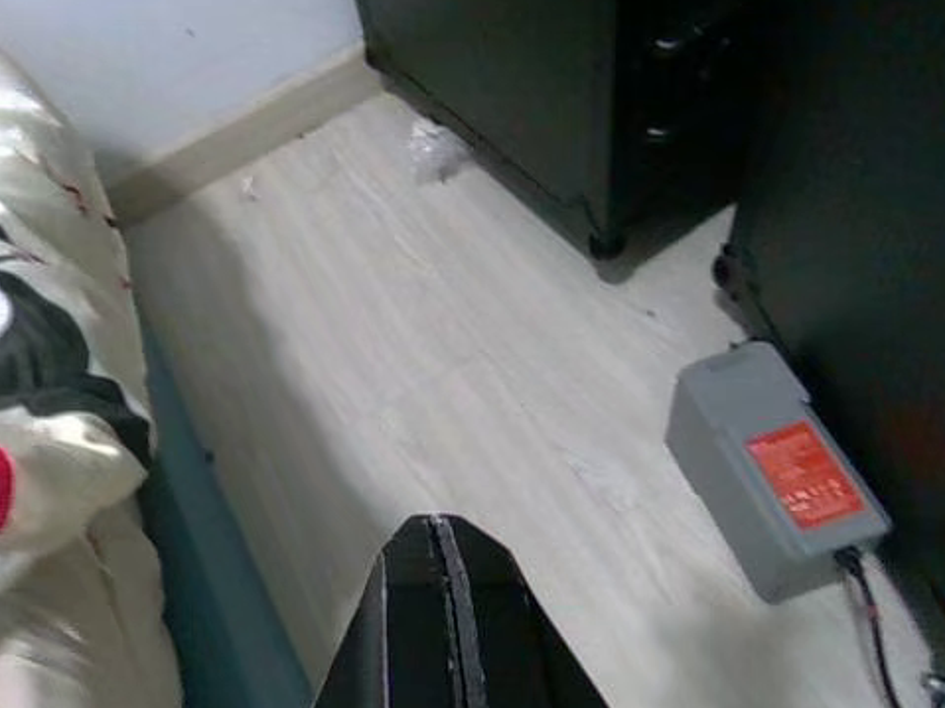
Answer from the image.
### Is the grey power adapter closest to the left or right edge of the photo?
right

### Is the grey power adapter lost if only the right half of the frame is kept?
no

